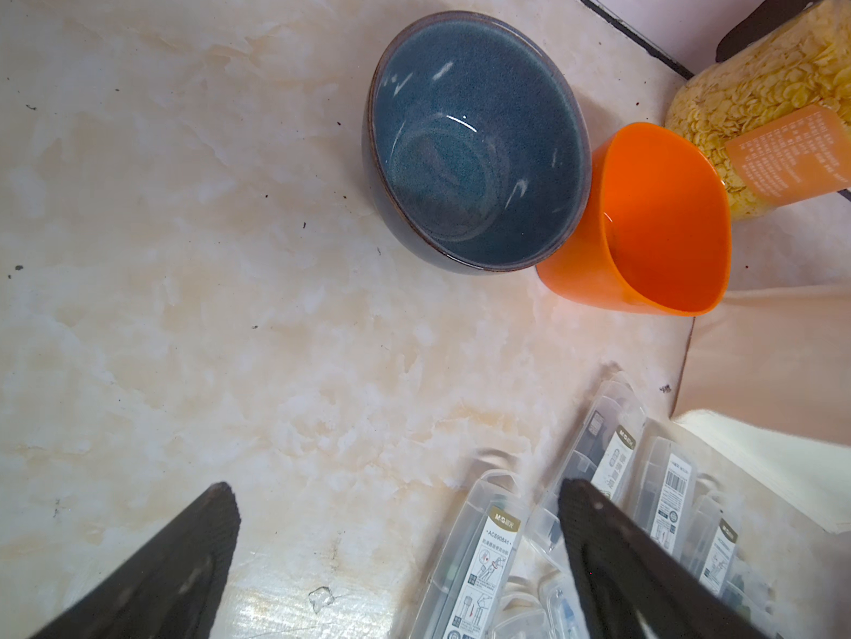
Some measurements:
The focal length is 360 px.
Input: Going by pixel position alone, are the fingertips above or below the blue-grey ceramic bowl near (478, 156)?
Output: Below.
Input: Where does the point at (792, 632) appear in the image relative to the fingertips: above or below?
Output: Below.
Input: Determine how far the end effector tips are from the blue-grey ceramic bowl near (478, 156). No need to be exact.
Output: 0.23 m.
